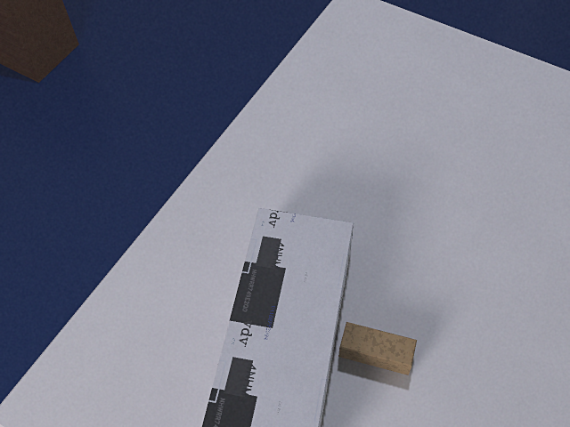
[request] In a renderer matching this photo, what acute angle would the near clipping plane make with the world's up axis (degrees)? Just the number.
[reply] 58
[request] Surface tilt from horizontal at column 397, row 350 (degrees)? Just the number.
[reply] 0
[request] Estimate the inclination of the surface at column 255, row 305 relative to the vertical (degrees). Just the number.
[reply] 90
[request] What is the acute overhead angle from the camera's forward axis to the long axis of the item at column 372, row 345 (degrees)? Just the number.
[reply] 72
